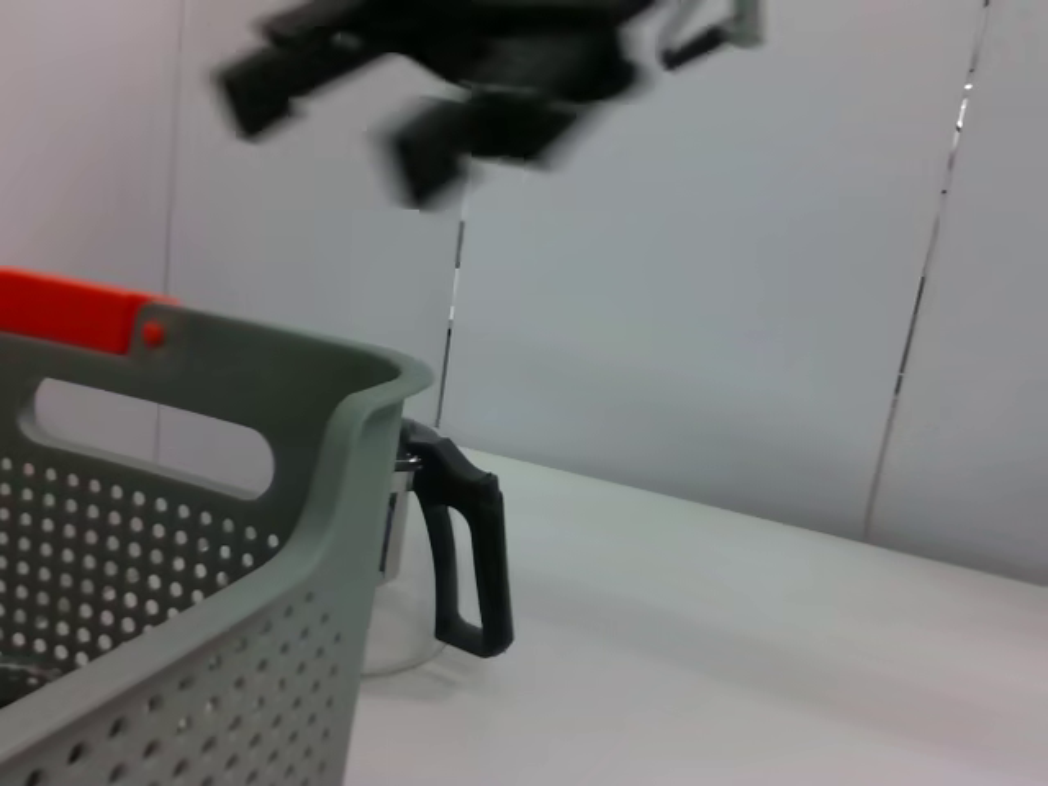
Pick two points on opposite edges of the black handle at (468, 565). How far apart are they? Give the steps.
Physical size ≈ 11.1 cm
Edge pixels: (447, 439), (485, 657)
Size in the image = √((485 − 447)² + (657 − 439)²) = 221 px
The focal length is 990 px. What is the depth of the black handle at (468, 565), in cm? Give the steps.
Depth = focal length × physical size ÷ size in the image = 990 × 11.1 ÷ 221 = 49.7 cm
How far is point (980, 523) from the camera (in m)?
0.817
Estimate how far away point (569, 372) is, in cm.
88.8
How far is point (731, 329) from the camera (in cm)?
84.1
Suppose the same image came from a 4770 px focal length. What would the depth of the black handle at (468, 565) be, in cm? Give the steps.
Depth = focal length × physical size ÷ size in the image = 4770 × 11.1 ÷ 221 = 239.6 cm
